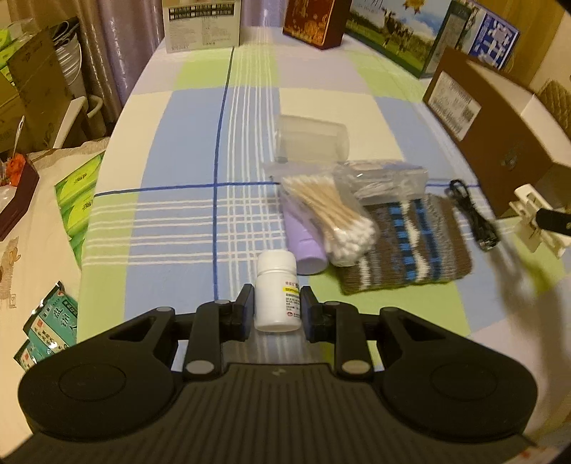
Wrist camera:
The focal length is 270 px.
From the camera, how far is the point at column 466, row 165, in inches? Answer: 12.2 in
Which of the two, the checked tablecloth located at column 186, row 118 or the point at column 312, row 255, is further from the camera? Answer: The checked tablecloth located at column 186, row 118
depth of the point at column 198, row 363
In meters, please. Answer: 0.062 m
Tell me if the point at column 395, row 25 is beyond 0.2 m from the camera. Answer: Yes
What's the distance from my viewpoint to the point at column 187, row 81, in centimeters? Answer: 32.6 cm
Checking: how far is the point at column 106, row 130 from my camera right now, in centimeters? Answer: 123.4 cm
